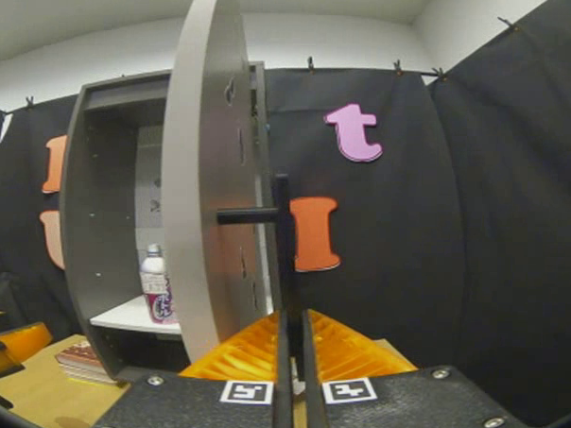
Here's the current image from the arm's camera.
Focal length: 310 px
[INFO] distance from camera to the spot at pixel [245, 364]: 2.9 inches
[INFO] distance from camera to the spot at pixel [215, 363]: 2.9 inches
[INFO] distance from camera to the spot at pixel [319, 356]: 3.1 inches
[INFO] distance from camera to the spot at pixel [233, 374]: 2.7 inches
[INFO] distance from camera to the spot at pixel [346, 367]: 2.8 inches
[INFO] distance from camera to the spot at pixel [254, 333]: 3.7 inches
